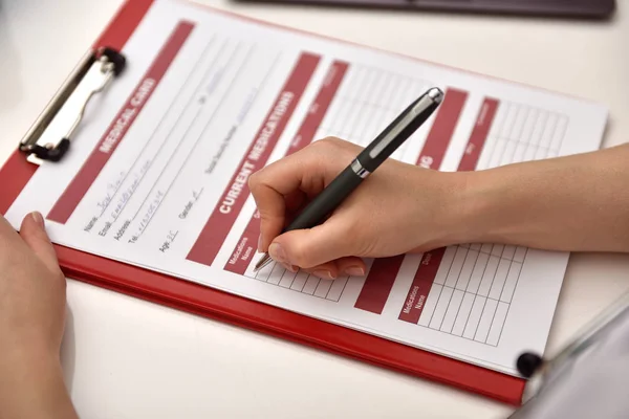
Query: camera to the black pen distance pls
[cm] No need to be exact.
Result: From the lens, the black pen is about 59 centimeters away.
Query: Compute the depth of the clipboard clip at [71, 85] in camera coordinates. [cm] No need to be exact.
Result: The z-distance from the camera to the clipboard clip at [71, 85] is 71 centimeters.
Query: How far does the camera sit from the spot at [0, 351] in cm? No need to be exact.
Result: The spot at [0, 351] appears at a camera distance of 59 centimeters.
